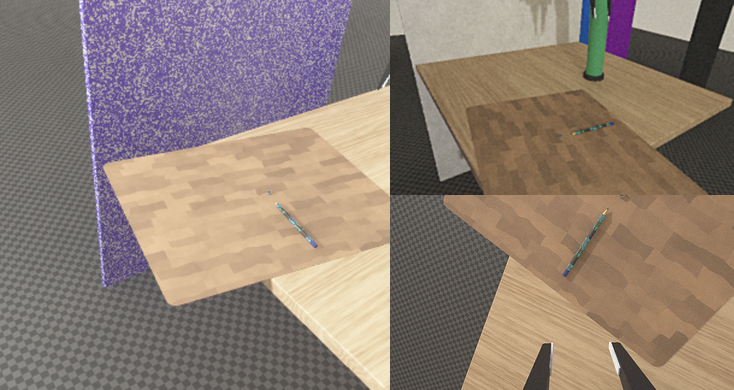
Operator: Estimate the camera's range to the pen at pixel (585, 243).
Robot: 41.1 cm
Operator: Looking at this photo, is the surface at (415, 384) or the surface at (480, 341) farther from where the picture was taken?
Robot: the surface at (415, 384)
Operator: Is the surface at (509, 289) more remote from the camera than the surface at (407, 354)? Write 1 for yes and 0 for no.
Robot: 0
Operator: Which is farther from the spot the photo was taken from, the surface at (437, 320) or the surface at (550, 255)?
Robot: the surface at (437, 320)
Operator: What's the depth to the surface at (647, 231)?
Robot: 39.0 cm
